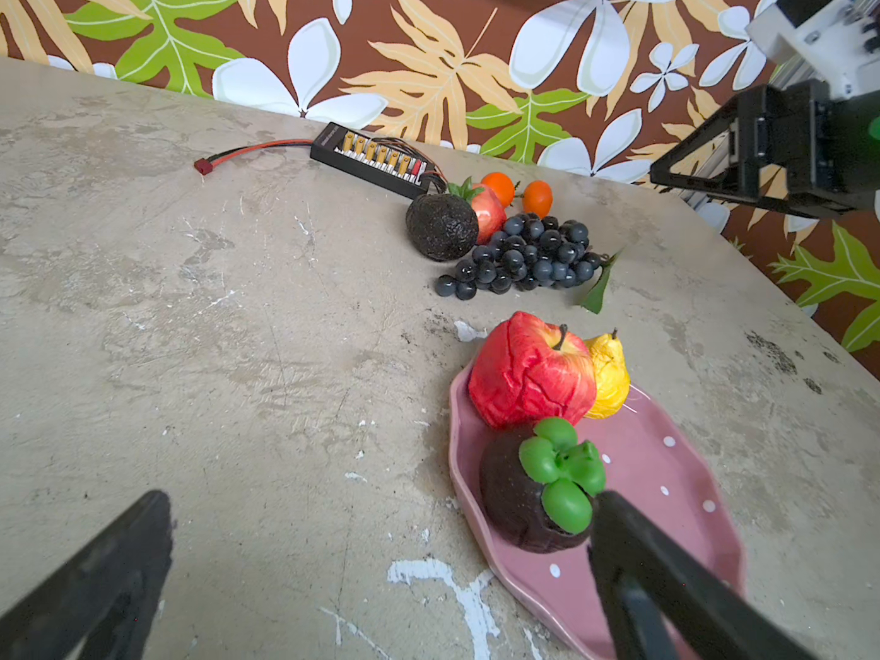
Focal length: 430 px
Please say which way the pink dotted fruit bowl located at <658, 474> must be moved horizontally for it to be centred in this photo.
left
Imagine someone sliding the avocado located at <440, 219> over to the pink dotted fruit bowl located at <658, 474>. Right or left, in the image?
right
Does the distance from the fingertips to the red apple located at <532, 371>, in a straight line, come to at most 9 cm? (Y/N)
N
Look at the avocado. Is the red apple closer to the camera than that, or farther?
closer
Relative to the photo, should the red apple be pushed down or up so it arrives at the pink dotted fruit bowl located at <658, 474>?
down
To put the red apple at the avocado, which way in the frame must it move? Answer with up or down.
up
